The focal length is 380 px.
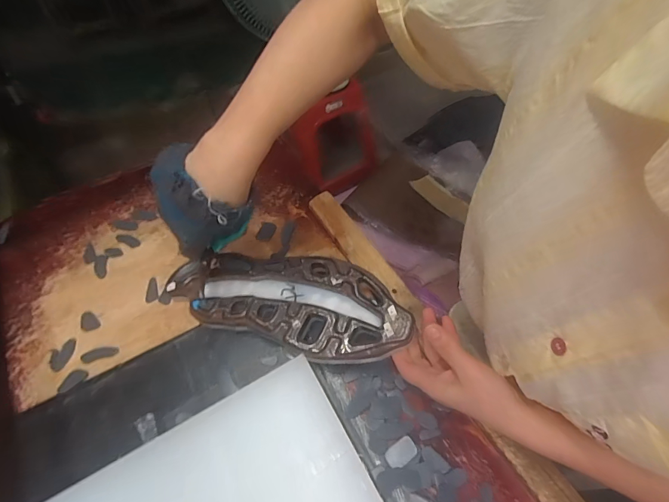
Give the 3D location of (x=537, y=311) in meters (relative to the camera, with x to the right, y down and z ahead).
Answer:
(0.137, 0.041, 0.240)

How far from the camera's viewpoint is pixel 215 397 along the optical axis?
41.5 cm

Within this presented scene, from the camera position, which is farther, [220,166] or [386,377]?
[386,377]

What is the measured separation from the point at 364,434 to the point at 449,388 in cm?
10.4

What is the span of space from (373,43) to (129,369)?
42.0cm

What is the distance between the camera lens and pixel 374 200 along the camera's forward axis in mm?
1382

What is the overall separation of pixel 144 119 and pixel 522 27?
85.16 inches

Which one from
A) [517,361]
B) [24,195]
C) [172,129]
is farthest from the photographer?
[172,129]

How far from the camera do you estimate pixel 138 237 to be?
557 mm

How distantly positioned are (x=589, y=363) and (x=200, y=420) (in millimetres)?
328

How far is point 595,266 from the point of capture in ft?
0.649

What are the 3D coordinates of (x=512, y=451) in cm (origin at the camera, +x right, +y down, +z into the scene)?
(16.9, 19.1, 34.2)

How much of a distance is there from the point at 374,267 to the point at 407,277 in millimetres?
794

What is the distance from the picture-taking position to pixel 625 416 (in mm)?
206

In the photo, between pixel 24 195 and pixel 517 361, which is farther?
pixel 24 195

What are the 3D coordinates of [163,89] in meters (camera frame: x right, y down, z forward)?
(-0.800, -0.771, 1.914)

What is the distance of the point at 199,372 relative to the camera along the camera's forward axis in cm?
43.3

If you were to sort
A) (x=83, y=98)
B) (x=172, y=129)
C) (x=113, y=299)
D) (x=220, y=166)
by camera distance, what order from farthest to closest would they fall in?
(x=172, y=129), (x=83, y=98), (x=113, y=299), (x=220, y=166)

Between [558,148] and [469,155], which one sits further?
[469,155]

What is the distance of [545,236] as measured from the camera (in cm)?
21.7

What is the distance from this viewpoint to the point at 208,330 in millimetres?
458

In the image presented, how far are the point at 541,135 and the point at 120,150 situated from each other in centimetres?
229.7

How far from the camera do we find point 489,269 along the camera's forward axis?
265 mm
